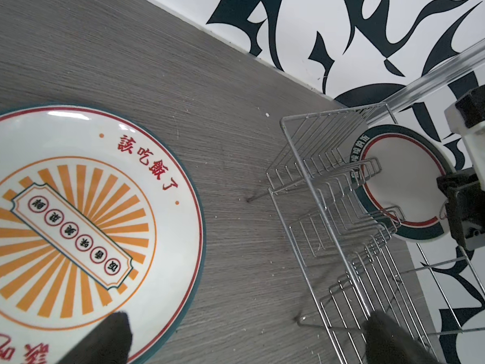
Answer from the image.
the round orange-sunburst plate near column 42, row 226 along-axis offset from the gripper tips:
0.107 metres
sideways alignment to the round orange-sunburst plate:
Left 0.150 metres
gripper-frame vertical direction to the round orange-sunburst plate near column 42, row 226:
Down
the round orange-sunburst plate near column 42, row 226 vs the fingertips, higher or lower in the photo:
Higher
